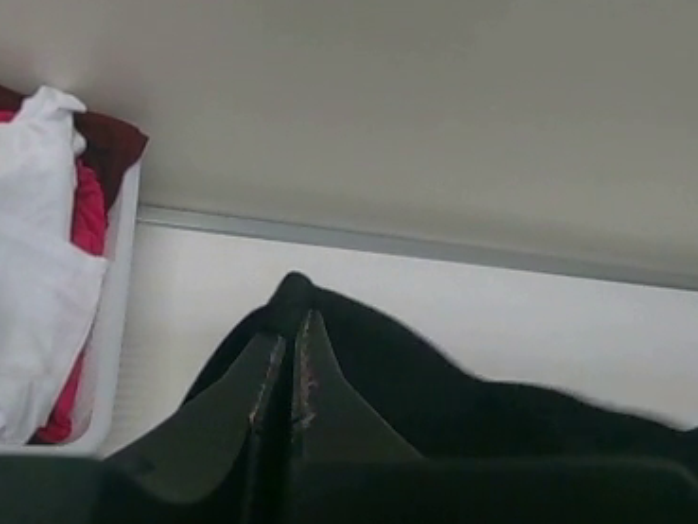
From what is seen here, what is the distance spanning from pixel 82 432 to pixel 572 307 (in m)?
0.597

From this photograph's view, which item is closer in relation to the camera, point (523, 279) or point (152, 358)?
point (152, 358)

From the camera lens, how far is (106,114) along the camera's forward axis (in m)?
0.717

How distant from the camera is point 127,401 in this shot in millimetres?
672

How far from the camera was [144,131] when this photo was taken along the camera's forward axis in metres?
0.740

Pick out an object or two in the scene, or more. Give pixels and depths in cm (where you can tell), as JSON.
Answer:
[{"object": "black cloth", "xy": [513, 422]}, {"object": "white basket", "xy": [120, 326], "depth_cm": 60.4}]

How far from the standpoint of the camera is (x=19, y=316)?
0.619m

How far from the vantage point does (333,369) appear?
11.0 cm

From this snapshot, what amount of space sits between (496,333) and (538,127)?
0.774 feet

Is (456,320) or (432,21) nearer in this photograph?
(432,21)

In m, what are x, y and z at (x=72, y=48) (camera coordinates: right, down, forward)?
(-0.247, -0.191, 0.648)

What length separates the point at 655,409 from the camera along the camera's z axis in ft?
2.797

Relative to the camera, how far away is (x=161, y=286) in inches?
29.79

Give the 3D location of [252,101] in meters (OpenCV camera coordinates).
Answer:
(-0.094, -0.157, 0.717)

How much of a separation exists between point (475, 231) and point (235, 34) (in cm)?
40.7

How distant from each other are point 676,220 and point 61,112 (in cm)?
72.3

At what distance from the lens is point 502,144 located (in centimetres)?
79.5

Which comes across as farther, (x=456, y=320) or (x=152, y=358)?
(x=456, y=320)
